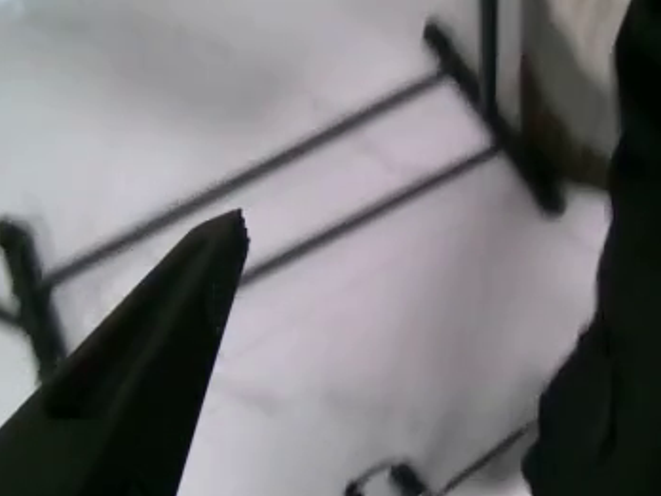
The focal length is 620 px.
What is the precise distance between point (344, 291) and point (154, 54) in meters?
0.57

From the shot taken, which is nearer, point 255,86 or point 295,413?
point 295,413

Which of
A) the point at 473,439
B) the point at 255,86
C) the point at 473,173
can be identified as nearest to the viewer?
the point at 473,439

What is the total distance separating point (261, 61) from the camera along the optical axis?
108.3cm

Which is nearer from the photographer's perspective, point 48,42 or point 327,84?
point 327,84

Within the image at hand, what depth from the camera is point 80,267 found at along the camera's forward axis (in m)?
0.96

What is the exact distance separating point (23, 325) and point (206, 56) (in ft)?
1.72

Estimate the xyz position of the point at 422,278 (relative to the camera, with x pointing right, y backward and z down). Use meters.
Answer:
(0.132, -0.863, 0.044)

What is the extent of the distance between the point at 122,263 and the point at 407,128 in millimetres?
470

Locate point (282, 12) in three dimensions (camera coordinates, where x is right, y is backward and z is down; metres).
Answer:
(-0.082, -1.124, -0.419)

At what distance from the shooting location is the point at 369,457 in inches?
30.47

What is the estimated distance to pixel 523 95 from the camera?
0.88m

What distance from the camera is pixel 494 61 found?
0.81 m

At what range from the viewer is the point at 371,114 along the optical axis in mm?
992

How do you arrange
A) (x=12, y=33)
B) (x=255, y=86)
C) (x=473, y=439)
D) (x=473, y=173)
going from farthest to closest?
(x=12, y=33)
(x=255, y=86)
(x=473, y=173)
(x=473, y=439)

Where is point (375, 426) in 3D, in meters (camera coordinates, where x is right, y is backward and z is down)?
(0.059, -0.788, 0.228)

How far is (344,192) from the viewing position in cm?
94.4

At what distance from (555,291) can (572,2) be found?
0.40 m

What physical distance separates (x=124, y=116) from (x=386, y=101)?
433 mm

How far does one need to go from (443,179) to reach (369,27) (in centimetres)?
33.6

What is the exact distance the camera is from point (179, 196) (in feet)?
3.26

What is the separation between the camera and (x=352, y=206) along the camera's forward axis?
933mm
